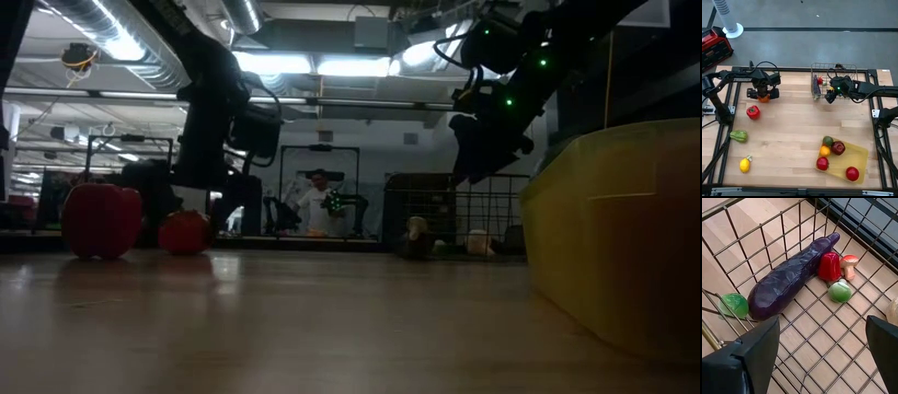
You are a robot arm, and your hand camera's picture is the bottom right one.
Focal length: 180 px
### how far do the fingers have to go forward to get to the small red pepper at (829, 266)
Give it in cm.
14.4

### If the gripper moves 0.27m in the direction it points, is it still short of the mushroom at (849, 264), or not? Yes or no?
no

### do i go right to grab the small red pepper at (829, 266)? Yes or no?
yes

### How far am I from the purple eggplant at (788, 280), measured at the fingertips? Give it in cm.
11.4

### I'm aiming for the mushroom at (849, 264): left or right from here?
right

